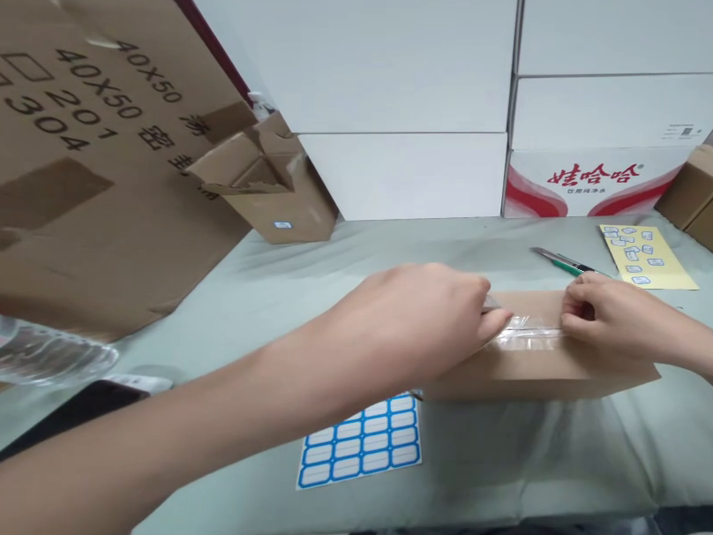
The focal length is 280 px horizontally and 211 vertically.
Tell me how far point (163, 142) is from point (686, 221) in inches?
36.89

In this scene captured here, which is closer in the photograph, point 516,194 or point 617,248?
point 617,248

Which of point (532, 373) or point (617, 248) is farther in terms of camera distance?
point (617, 248)

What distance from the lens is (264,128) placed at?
2.265ft

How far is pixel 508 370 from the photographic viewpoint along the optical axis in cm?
19.9

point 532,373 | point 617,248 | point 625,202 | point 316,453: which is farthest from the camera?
point 625,202

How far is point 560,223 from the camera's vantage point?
0.49 meters

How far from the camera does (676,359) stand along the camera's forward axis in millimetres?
108

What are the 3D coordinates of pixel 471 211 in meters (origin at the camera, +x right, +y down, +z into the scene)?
(0.237, -0.162, 0.571)

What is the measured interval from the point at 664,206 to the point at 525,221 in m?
0.31

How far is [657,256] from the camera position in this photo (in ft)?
1.14

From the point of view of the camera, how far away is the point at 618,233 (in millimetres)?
404

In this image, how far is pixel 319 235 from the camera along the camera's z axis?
646mm

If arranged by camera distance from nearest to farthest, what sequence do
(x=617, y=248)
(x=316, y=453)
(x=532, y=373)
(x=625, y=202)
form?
(x=532, y=373), (x=316, y=453), (x=617, y=248), (x=625, y=202)

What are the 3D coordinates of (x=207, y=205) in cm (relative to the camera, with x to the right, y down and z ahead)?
(-24.1, -14.8, 66.5)

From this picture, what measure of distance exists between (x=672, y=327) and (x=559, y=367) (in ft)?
0.32

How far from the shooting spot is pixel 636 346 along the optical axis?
12.6 centimetres

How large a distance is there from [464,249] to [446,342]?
1.417 feet

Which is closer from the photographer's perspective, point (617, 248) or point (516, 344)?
point (516, 344)

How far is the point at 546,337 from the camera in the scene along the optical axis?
0.20 metres

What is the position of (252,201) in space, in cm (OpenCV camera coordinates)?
(-15.3, -14.5, 58.2)

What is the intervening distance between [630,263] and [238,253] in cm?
74.9

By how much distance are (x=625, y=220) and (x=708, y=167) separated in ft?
0.58
